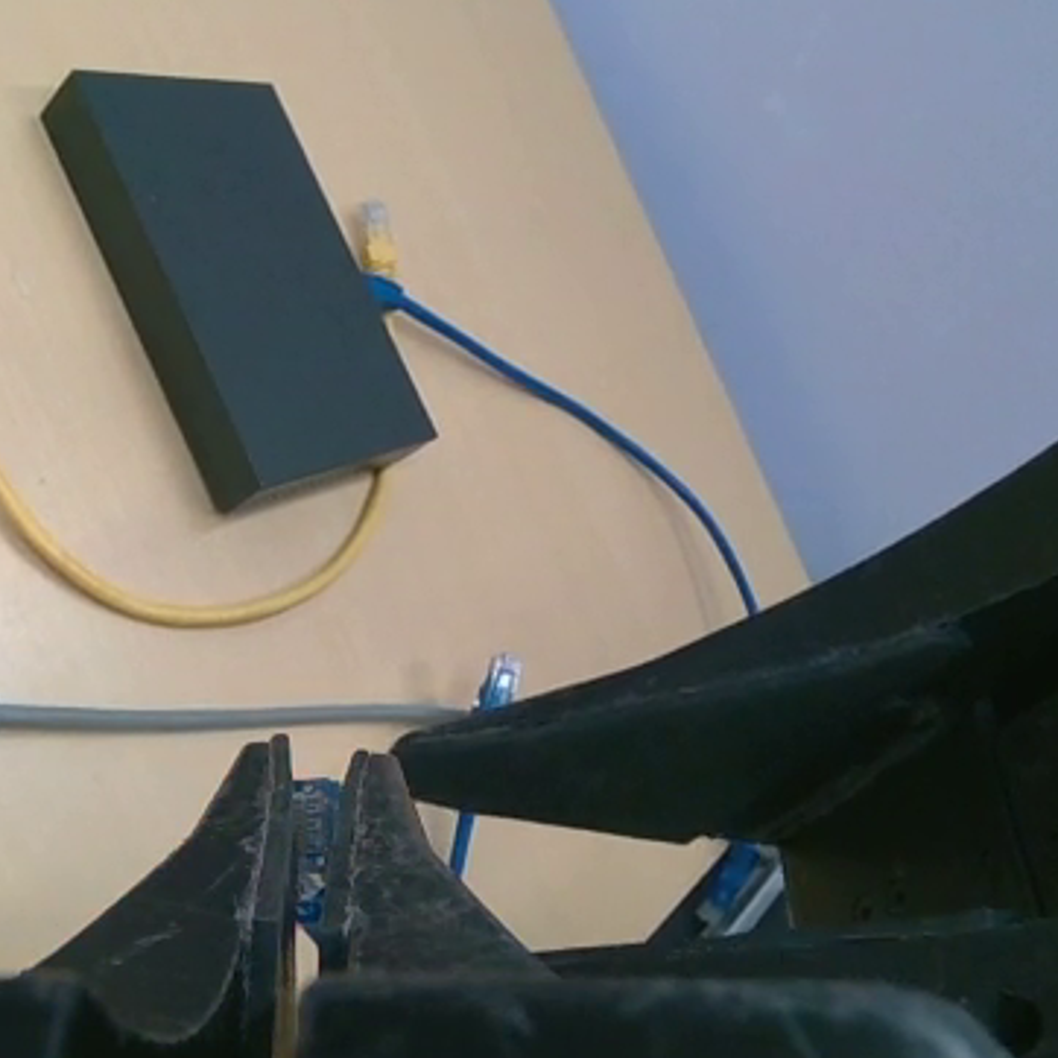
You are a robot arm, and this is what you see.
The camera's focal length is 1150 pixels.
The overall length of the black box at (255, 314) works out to 15.7 centimeters.
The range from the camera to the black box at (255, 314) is 41.0 centimeters.
